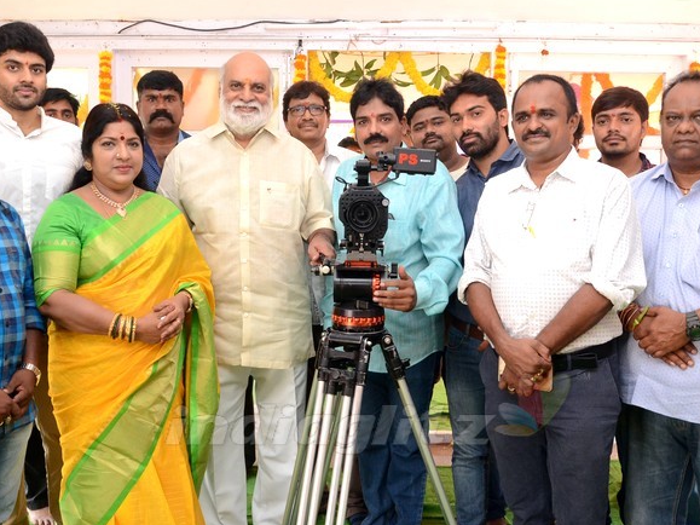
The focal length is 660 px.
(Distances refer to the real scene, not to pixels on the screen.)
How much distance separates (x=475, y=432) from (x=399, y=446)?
31cm

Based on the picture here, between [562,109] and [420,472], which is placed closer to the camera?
[562,109]

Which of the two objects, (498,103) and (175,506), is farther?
(498,103)

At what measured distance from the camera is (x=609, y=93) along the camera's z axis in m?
3.12

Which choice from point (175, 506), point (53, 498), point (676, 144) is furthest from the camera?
point (53, 498)

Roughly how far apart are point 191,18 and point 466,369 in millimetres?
4315

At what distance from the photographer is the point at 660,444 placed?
79.8 inches

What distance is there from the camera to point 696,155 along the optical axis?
6.37ft

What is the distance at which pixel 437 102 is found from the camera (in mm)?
3031

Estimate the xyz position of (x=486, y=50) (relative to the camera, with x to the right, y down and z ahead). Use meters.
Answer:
(1.18, -1.83, 5.68)

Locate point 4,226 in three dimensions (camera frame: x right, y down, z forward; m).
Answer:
(-1.10, -0.11, 2.14)

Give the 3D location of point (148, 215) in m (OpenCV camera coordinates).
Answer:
(-0.71, -0.17, 2.36)

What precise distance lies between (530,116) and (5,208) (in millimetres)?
1715

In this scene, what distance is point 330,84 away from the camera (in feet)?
19.0

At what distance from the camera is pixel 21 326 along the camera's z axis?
212 centimetres

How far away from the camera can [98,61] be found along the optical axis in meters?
5.73

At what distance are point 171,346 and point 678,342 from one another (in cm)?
164

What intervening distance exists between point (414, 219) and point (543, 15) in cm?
391

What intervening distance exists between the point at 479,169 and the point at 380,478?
4.40 ft

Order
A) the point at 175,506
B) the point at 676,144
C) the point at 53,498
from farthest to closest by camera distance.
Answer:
the point at 53,498 > the point at 175,506 > the point at 676,144

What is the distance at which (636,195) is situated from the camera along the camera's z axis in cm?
213

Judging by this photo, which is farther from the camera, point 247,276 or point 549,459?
point 247,276

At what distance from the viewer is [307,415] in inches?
84.7
